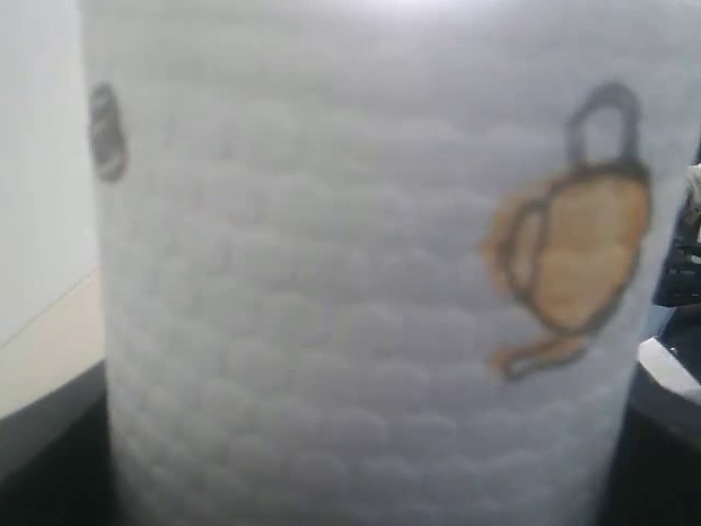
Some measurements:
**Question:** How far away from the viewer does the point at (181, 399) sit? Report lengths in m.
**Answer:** Roughly 0.062 metres from the viewpoint.

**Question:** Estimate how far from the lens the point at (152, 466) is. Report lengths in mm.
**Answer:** Somewhere near 66 millimetres.

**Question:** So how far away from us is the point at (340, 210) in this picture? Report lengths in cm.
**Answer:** Roughly 5.1 centimetres.

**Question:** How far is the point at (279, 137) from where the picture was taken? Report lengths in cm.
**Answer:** Looks like 5.1 centimetres.

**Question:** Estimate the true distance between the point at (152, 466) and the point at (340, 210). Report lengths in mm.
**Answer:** About 41 millimetres apart.

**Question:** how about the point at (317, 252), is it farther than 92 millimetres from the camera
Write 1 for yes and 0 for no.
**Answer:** 0

